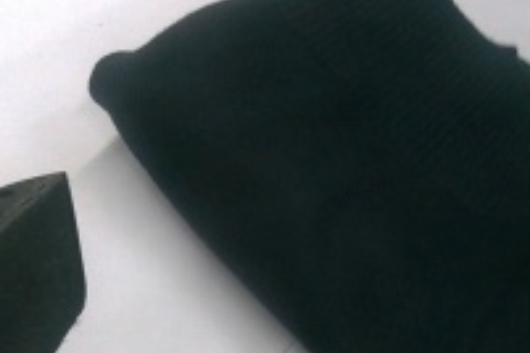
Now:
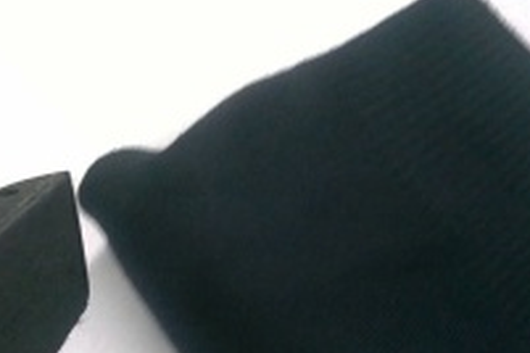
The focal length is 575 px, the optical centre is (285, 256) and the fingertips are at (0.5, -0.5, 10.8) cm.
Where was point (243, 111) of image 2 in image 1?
[205, 24]
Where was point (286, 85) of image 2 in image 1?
[238, 5]
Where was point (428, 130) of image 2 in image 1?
[346, 32]
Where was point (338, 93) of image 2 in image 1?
[278, 11]
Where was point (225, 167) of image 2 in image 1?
[191, 61]
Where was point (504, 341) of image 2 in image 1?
[403, 168]
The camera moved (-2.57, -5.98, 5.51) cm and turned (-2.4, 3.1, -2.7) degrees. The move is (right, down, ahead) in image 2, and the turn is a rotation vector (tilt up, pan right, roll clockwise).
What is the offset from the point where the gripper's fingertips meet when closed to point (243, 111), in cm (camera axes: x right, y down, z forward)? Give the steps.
In image 1: (205, 24)
Lens distortion: small
Without the rotation = (205, 24) rotated by (2.4, -3.1, 2.7) degrees = (183, -11)
Parallax in y = -11 − 111 = -122 px
Pixels from centre = -11 − 256 = -267 px
Depth = (focal length × move down − pixels from centre × move ahead) / parallax = (575 × (-5.98) − (-267) × 5.51) / (-122) = (-3438.5 − (-1471.17)) / (-122) = -1967.33 / (-122) = 16.1 cm
Right of the camera = (x − centre x) × depth / focal length = (243 − 285) × 16.1 / 575 = -1.2 cm
Down from the camera = (y − centre y) × depth / focal length = (111 − 256) × 16.1 / 575 = -4.1 cm
Offset = (right, down, depth) − fingertips = (-1.2, -4.1, 16.1) − (0.5, -0.5, 10.8) = (-1.7, -3.6, 5.3) cm
Between the fingers? no
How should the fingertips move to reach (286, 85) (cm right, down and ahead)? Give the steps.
In image 1: (238, 5)
Lens distortion: small
Without the rotation = (238, 5) rotated by (2.4, -3.1, 2.7) degrees = (218, -28)
Parallax in y = -28 − 85 = -113 px
Pixels from centre = -28 − 256 = -284 px
Depth = (focal length × move down − pixels from centre × move ahead) / parallax = (575 × (-5.98) − (-284) × 5.51) / (-113) = (-3438.5 − (-1564.84)) / (-113) = -1873.66 / (-113) = 16.6 cm
Right of the camera = (x − centre x) × depth / focal length = (286 − 285) × 16.6 / 575 = 0.0 cm
Down from the camera = (y − centre y) × depth / focal length = (85 − 256) × 16.6 / 575 = -4.9 cm
Offset = (right, down, depth) − fingertips = (0.0, -4.9, 16.6) − (0.5, -0.5, 10.8) = (-0.5, -4.4, 5.8) cm
Between the fingers? no
